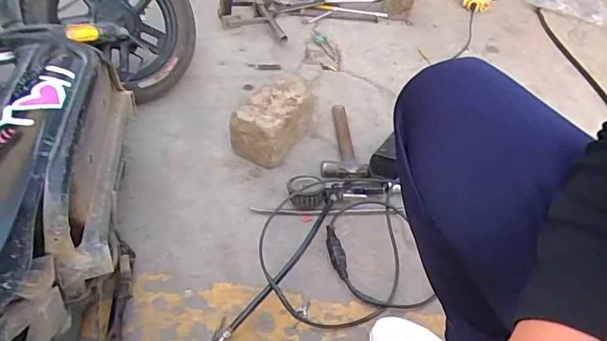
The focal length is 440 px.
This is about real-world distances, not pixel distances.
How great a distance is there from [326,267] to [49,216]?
44.6 centimetres

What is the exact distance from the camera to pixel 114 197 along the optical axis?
66.1 cm

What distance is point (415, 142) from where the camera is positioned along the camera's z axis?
1.412 ft

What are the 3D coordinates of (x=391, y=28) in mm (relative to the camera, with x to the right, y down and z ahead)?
(287, -460, 1439)

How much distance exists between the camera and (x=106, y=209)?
2.038 ft

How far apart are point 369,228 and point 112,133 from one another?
1.617 ft

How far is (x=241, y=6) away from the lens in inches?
49.25

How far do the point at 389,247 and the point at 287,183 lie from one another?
0.228 m

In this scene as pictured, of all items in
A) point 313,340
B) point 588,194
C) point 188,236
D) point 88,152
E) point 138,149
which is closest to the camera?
point 588,194

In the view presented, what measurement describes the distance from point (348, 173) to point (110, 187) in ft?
1.496

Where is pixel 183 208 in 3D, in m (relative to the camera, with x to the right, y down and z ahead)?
(-0.224, 0.072, 0.825)

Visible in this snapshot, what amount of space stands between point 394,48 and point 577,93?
52.7cm

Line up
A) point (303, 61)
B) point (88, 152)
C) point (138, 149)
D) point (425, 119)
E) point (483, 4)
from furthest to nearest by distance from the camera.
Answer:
point (483, 4) → point (303, 61) → point (138, 149) → point (88, 152) → point (425, 119)

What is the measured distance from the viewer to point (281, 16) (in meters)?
1.336

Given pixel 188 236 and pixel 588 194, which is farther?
pixel 188 236

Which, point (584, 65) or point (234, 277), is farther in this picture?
point (584, 65)

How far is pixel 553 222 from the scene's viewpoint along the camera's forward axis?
0.312 metres

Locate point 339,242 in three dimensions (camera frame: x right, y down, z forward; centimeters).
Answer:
(6.5, 12.9, 79.8)

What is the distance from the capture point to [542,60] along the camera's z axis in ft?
4.547

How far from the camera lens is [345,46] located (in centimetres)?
131.5

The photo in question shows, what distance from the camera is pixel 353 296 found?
739 millimetres

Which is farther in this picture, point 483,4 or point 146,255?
point 483,4

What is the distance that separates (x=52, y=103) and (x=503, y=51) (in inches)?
51.87
